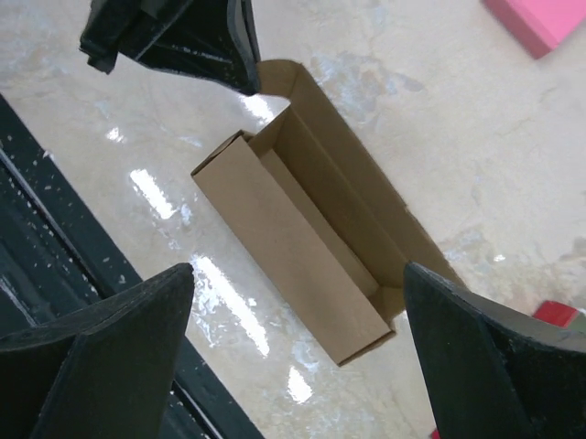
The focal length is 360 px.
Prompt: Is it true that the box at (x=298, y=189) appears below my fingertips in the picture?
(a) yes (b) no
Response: (b) no

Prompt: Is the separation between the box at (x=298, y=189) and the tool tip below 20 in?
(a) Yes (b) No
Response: (a) Yes

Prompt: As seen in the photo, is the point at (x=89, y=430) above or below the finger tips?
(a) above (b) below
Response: (b) below

